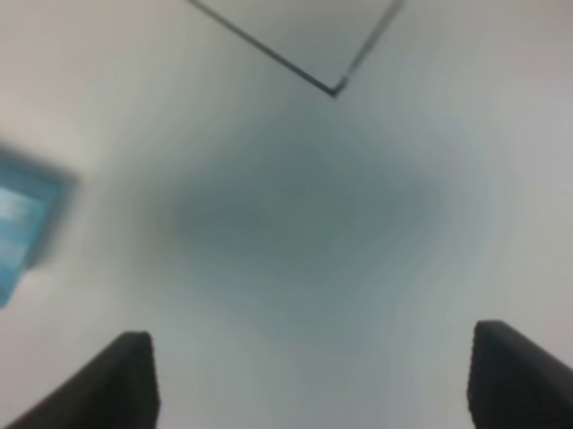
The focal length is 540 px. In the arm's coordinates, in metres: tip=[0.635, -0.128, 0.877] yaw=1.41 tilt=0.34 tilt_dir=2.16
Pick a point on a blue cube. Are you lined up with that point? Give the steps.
Blue cube: at (22, 224)
Where the gripper would land: (224, 241)
Gap right in the image ≈ -0.077 m
Gap up in the image ≈ 0.016 m
Image right, in the arm's axes = (cos(yaw), sin(yaw)) = (cos(1.41), sin(1.41)) = (0.160, 0.987)
Image up, in the arm's axes = (-sin(yaw), cos(yaw)) = (-0.987, 0.160)
Move = gap right * image right + gap up * image up = -0.077 * (0.160, 0.987) + 0.016 * (-0.987, 0.160) = (-0.028, -0.073) m
Goal = tip + move = (0.635, -0.128) + (-0.028, -0.073) = (0.607, -0.201) m
Length of the move = sqrt((-0.028)^2 + (-0.073)^2) = 0.078 m
Lined up (within 0.02 m)? 0.078 >= 0.02, so no
